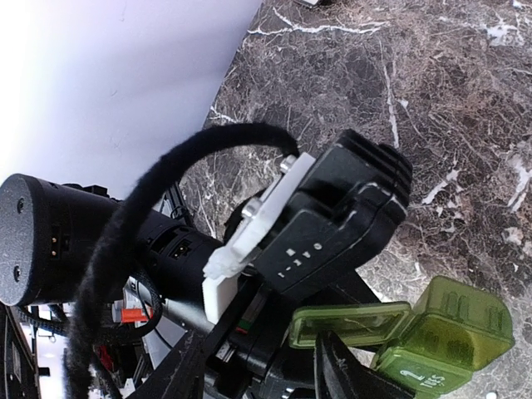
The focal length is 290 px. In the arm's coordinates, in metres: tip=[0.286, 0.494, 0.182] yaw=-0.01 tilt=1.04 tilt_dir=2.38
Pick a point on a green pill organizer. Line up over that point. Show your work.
Green pill organizer: at (435, 342)
Spot straight below the gripper: (289, 336)
Offset right in the image ≈ 0.049 m
Offset up in the image ≈ -0.004 m
Image right, in the arm's axes = (cos(yaw), sin(yaw)) = (cos(-0.01), sin(-0.01)) = (1.000, -0.010)
Image up, in the arm's axes = (-sin(yaw), cos(yaw)) = (0.010, 1.000)
Move = offset right · image right + offset up · image up = 0.049 · (1.000, -0.010) + (-0.004) · (0.010, 1.000) = (0.049, -0.004) m
Target = tip + move = (0.286, 0.494) + (0.049, -0.004) = (0.335, 0.490) m
Length of the move = √(0.049² + (-0.004)²) = 0.049 m
Lined up already (within 0.02 m)? 0.049 ≥ 0.02, so no
